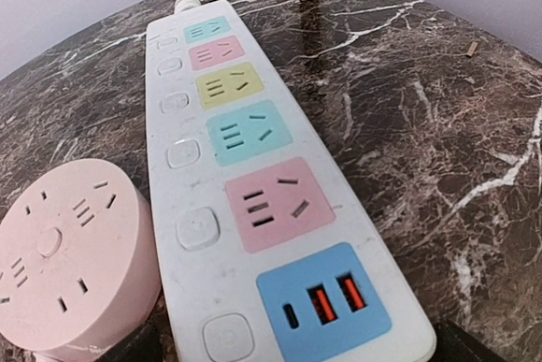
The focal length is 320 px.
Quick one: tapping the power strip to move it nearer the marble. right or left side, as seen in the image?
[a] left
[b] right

[a]

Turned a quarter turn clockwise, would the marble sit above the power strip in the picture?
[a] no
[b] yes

[a]

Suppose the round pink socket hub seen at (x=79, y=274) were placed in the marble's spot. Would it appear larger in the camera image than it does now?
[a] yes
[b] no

[b]

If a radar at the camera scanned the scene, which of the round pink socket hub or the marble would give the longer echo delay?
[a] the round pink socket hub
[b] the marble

[b]

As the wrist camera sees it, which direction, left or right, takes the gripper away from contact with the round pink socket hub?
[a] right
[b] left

[a]

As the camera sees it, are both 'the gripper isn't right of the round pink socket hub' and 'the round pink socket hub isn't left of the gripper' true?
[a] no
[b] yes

[a]

